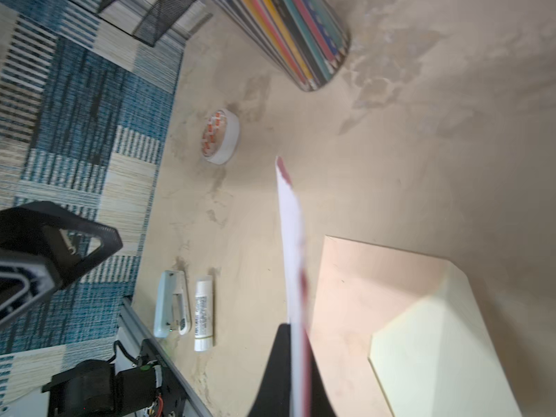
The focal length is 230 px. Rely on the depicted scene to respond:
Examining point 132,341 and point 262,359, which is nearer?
point 262,359

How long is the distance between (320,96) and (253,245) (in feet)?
0.659

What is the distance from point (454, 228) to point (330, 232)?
108 mm

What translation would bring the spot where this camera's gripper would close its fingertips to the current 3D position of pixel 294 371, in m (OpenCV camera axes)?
(0.001, -0.005, -0.026)

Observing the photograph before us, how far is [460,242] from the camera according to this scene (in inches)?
6.52

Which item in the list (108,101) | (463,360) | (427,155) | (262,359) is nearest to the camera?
(463,360)

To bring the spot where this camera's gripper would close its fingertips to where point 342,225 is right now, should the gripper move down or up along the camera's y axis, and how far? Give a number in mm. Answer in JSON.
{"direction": "up", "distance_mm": 33}

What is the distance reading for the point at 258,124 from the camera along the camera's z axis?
1.204ft

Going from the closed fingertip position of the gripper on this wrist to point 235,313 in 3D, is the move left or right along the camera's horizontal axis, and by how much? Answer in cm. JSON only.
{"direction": "left", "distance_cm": 6.2}

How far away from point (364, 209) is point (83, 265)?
0.235 m

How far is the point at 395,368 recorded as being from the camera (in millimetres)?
183

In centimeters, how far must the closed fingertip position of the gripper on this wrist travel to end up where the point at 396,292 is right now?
13.6

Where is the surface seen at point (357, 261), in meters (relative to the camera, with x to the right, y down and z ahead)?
(0.075, 0.046, 0.219)

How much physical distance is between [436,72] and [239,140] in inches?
11.19

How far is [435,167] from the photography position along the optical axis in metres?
0.184

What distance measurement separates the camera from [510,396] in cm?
13.7

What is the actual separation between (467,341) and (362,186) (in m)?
0.137

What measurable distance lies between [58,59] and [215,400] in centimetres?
73.9

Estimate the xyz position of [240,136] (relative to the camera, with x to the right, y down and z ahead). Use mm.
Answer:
(-61, -113, 396)

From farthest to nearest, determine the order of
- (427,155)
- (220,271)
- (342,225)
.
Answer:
(220,271), (342,225), (427,155)

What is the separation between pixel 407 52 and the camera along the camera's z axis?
0.216 m

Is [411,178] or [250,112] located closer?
[411,178]

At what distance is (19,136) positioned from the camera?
53.3 cm

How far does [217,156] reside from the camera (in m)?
0.402

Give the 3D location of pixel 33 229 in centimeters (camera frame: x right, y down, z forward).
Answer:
(-17.8, 1.4, 18.2)

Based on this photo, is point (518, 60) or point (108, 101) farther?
point (108, 101)

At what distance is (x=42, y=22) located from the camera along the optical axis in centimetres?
54.1
